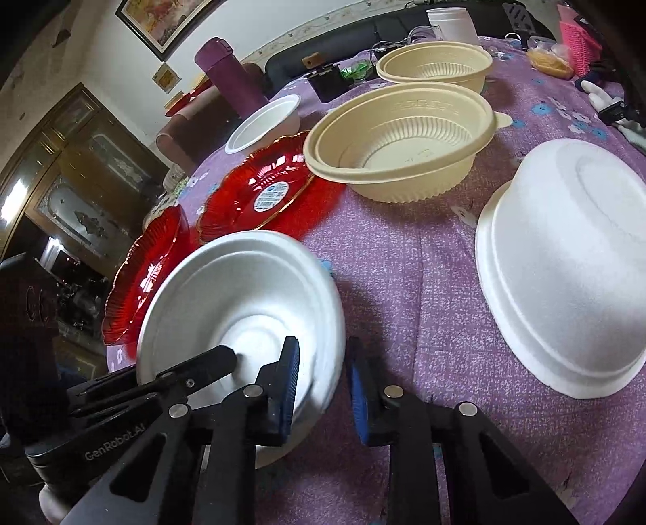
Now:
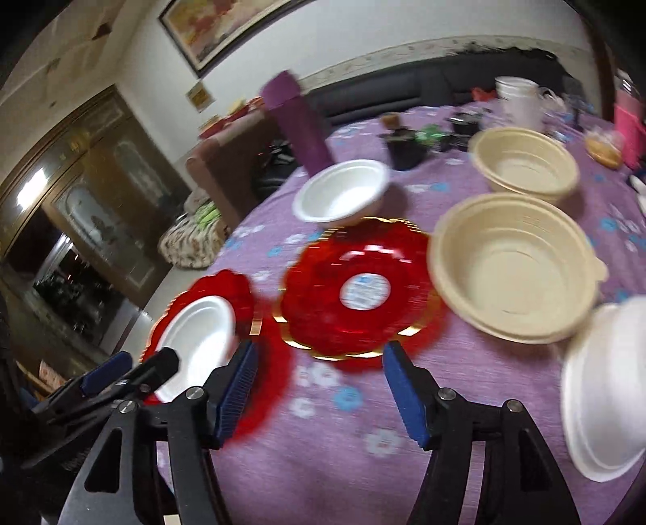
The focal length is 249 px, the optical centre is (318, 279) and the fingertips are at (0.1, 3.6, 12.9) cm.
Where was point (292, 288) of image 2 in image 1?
[213, 207]
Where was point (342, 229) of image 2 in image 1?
[258, 152]
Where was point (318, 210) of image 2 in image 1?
[243, 143]
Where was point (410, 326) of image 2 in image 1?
[289, 206]
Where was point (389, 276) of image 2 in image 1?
[292, 179]
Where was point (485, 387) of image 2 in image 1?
[371, 254]
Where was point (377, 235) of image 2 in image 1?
[285, 150]
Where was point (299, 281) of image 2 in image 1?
[220, 200]
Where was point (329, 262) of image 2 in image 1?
[246, 181]
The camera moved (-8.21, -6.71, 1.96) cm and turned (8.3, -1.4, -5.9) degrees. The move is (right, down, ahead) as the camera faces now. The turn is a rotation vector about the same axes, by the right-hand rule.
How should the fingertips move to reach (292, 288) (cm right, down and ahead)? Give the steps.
Same point in image 1: (213, 207)
Lens distortion: too large to triangulate
Depth by eye ≈ 26.0 cm
Right of the camera = (x − centre x) × depth / focal length = (292 − 318) × 26.0 / 249 = -2.7 cm
Down from the camera = (y − centre y) × depth / focal length = (288 − 279) × 26.0 / 249 = 0.9 cm
From the fingertips = (right, down, depth) − fingertips = (-2.7, 0.9, 26.0) − (0.1, 3.6, 12.9) = (-2.8, -2.7, 13.1) cm
Would closing now pinch that exact spot? no
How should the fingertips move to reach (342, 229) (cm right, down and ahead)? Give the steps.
Same point in image 1: (258, 152)
Lens distortion: too large to triangulate
Depth by eye ≈ 27.8 cm
Right of the camera = (x − centre x) × depth / focal length = (342 − 318) × 27.8 / 249 = 2.7 cm
Down from the camera = (y − centre y) × depth / focal length = (229 − 279) × 27.8 / 249 = -5.6 cm
From the fingertips = (right, down, depth) − fingertips = (2.7, -5.6, 27.8) − (0.1, 3.6, 12.9) = (2.6, -9.2, 14.9) cm
Would closing now pinch that exact spot? no
